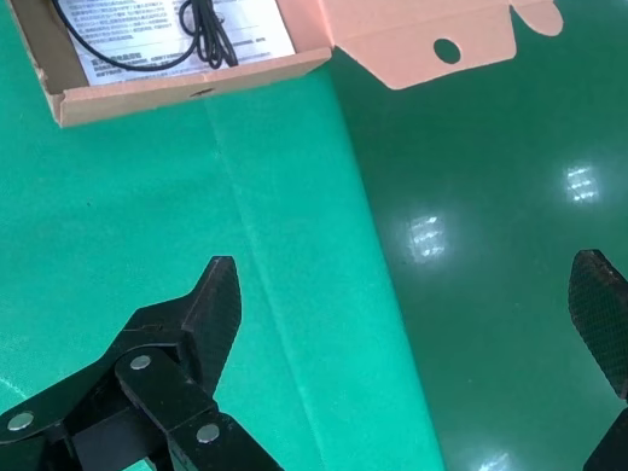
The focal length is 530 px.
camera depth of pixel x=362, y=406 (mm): 415
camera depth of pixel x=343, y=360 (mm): 411
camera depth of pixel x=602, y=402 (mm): 542
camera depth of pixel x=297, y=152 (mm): 409
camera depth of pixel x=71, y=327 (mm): 335
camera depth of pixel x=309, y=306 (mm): 403
